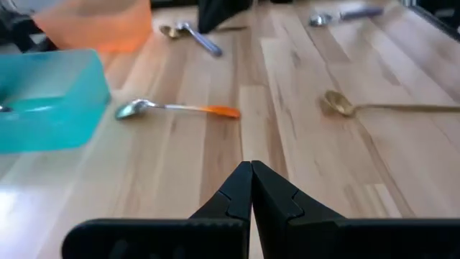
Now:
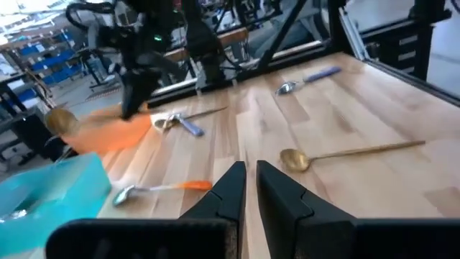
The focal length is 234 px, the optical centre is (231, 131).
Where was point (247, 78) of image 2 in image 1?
[270, 1]
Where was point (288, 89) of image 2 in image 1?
[321, 22]
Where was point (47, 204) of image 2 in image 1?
[26, 105]
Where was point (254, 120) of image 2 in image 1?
[284, 50]
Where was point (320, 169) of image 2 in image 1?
[365, 119]
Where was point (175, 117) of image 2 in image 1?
[184, 27]
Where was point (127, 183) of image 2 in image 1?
[131, 94]
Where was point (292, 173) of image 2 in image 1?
[335, 117]
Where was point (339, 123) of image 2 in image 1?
[384, 72]
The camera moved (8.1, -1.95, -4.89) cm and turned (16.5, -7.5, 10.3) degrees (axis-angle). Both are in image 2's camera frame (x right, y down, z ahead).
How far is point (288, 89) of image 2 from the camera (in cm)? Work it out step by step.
Match in image 1: (321, 22)
Lens distortion: small
Without the rotation = (321, 22) rotated by (-16.5, 7.5, -10.3) degrees = (333, 76)
Parallax in x = 333 - 288 = 45 px
Pixels from centre = 333 - 231 = 102 px
Depth = (focal length × move right - pixels from centre × move ahead) / parallax = (234 × 8.1 - 102 × (-4.89)) / 45 = (1895.4 - (-498.78)) / 45 = 2394.18 / 45 = 53.2 cm
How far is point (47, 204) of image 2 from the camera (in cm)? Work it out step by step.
Match in image 1: (26, 105)
Lens distortion: small
Without the rotation = (26, 105) rotated by (-16.5, 7.5, -10.3) degrees = (74, 204)
Parallax in x = 74 - 47 = 27 px
Pixels from centre = 74 - 231 = -157 px
Depth = (focal length × move right - pixels from centre × move ahead) / parallax = (234 × 8.1 - (-157) × (-4.89)) / 27 = (1895.4 - 767.73) / 27 = 1127.67 / 27 = 41.8 cm
